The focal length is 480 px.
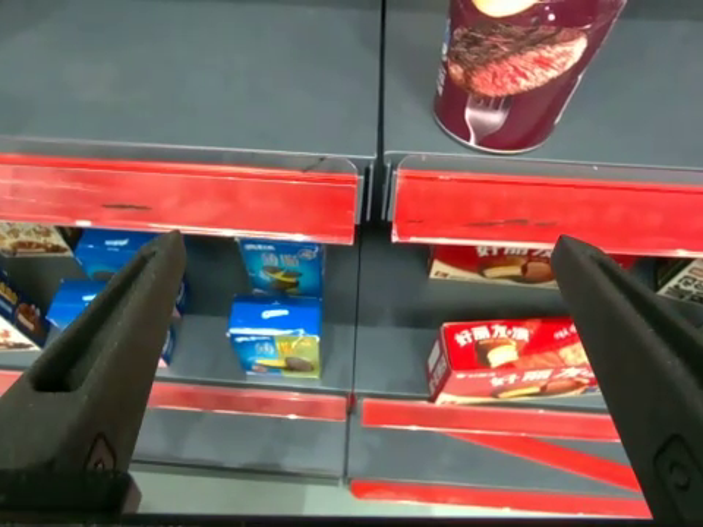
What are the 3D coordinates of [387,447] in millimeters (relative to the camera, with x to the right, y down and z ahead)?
(63, 330, 858)

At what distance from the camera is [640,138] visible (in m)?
0.246

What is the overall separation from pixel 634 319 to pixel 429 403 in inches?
19.79

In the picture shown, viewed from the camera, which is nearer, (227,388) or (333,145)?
(333,145)

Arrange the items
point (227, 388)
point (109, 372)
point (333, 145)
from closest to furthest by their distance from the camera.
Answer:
1. point (109, 372)
2. point (333, 145)
3. point (227, 388)

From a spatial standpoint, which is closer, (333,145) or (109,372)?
(109,372)

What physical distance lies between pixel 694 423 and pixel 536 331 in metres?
0.449

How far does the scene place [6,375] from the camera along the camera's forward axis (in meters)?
0.568

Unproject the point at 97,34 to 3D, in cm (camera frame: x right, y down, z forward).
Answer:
(-16.1, -14.5, 29.5)

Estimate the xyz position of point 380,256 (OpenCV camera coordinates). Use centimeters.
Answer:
(3.9, -0.9, 66.9)

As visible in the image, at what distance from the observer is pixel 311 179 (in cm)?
24.6

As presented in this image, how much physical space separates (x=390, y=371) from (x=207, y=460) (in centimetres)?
51.9

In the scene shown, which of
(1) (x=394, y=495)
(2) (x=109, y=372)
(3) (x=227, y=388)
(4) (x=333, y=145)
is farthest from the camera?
(1) (x=394, y=495)

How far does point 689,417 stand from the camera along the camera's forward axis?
0.078 meters

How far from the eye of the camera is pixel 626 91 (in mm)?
265

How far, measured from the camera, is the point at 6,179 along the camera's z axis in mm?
247

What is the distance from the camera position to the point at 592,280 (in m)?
0.107

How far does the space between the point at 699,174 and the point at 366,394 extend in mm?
420

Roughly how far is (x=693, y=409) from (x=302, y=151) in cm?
20.2

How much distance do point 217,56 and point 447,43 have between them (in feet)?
0.466

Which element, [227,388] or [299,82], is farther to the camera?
[227,388]

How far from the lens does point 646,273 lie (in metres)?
0.634

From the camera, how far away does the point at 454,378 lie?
0.491m
